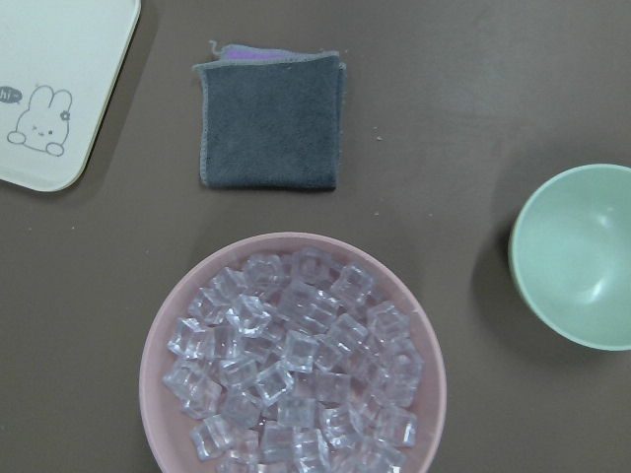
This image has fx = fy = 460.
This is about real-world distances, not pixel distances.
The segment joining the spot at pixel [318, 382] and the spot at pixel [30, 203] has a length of 25.8 cm.
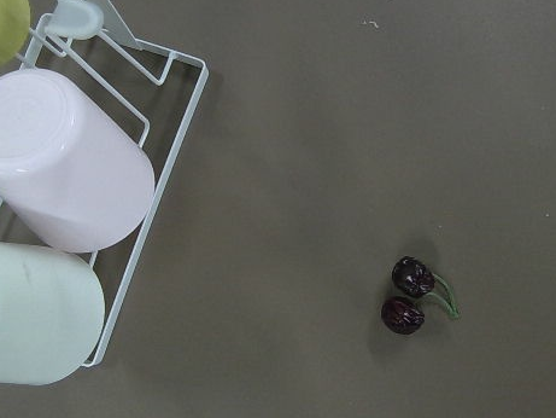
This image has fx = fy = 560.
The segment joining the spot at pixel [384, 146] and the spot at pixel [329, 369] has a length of 15.9 cm.
